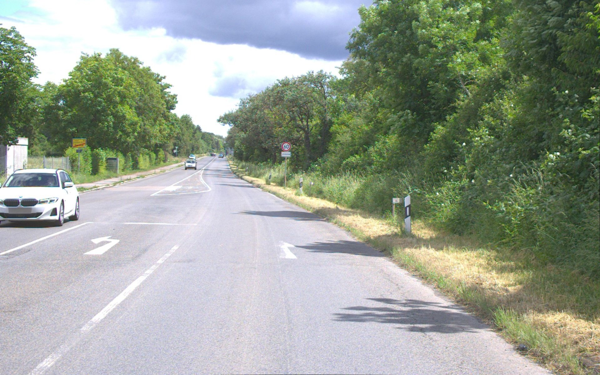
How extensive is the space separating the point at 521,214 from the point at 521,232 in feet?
1.06

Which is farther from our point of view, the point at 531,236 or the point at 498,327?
the point at 531,236

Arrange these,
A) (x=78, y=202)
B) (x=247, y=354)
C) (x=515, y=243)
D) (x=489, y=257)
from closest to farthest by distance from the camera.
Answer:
(x=247, y=354) < (x=489, y=257) < (x=515, y=243) < (x=78, y=202)

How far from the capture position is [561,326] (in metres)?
9.35

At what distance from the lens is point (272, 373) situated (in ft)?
26.1

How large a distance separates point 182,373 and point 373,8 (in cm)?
2909

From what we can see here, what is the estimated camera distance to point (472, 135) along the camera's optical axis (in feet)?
101

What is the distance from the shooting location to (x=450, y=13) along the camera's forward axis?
108ft

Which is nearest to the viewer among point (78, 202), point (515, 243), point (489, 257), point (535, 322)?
point (535, 322)

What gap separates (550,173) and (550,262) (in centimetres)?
385

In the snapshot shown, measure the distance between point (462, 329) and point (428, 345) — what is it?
1.23 m

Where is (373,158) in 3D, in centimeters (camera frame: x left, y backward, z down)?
(-363, -5119, -120)

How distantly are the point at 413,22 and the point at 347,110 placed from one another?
41.2m

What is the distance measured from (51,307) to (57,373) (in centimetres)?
365

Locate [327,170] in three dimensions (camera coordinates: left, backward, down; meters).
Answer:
(-1.81, -65.90, -0.81)

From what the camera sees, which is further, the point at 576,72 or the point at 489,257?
the point at 576,72

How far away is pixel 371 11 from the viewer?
3585cm

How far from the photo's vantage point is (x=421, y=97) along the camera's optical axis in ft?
116

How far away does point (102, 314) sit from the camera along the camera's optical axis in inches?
424

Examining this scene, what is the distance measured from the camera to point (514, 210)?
18.5m

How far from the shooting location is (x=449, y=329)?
10.3 m

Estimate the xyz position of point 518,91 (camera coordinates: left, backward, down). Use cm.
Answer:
(-597, -2901, -248)

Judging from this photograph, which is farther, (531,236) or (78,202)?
(78,202)
